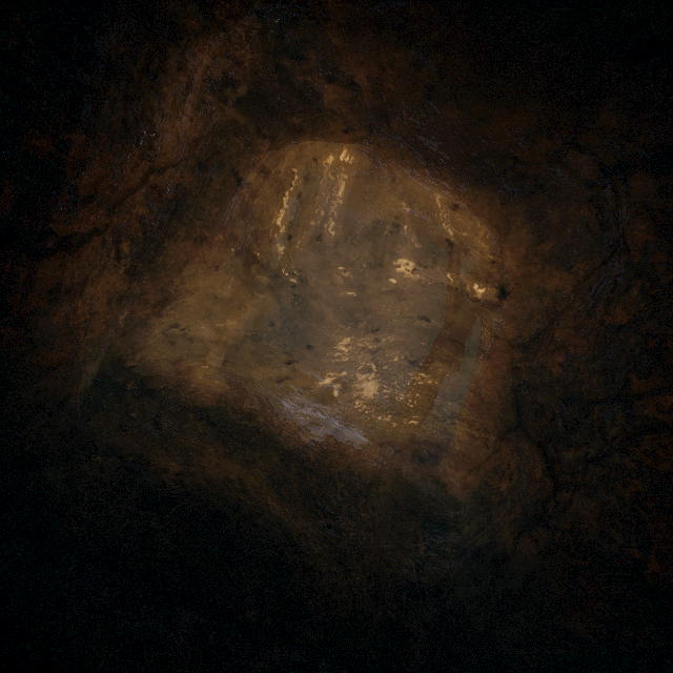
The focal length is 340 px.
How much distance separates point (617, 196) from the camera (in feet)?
11.1

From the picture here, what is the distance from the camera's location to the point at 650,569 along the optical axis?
7.82ft

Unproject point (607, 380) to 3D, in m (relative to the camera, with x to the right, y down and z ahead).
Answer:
(2.64, 0.43, 3.28)

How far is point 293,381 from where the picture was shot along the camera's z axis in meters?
7.63

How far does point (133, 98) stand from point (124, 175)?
0.66m

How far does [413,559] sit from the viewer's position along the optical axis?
373 centimetres

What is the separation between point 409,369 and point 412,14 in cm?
1029

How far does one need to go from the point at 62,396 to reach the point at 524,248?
5.84 m

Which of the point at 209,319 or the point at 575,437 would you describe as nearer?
the point at 575,437

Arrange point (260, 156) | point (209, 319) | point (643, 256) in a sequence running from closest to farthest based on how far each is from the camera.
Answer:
point (643, 256) < point (260, 156) < point (209, 319)

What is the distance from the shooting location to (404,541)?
13.3 feet

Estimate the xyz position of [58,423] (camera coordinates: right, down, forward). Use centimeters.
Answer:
(-244, 76, 295)

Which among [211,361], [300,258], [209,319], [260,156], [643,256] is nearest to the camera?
[643,256]

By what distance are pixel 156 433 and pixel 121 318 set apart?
5.74 feet

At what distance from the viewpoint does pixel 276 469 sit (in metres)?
4.13

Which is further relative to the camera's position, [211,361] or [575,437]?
[211,361]

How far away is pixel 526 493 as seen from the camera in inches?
144

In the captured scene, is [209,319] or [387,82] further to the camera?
[209,319]

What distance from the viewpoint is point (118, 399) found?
4.16 meters

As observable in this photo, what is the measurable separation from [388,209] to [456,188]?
288cm

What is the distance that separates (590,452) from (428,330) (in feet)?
28.2

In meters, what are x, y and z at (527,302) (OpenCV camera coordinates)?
(2.84, -0.51, 5.01)

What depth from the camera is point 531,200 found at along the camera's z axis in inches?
177
